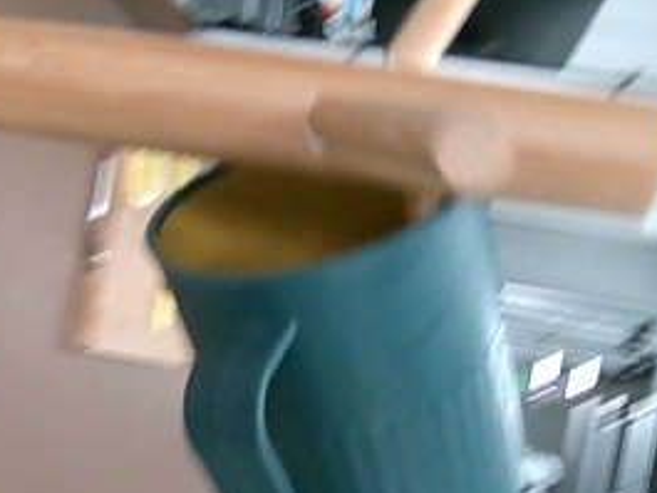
1. What's the length of the vector from the post located at (30, 53) to the cup located at (365, 400)? No need to be exact. Tell me briefly.
About 101 mm, straight-line.
2. Is pixel (601, 159) nearer to the camera than pixel (246, 191), or the other way round? Answer in a sentence.
Pixel (601, 159) is nearer.
3. Camera-to-pixel (422, 266) range? No need to be exact. Tell me briefly.
Close to 198 mm.
4. how far between pixel (246, 191) and pixel (507, 452)
No need to be exact. Answer in a sentence.
I get 89 mm.
5. depth check: pixel (539, 115) vs pixel (507, 452), which is farther
Tell me briefly.
Pixel (507, 452), I'd say.
6. Checking: how far is the cup located at (365, 400) from my camera right now? No need to be exact. Tell me briefly.
207 mm from the camera.
7. Pixel (531, 174) and pixel (422, 266): distance? No need to be exact. Answer in a sentence.
They're about 28 mm apart.
8. Find the distance between the post located at (30, 53) and the camera. No need to be exact. Answer in a sentence.
I'd say 199 mm.
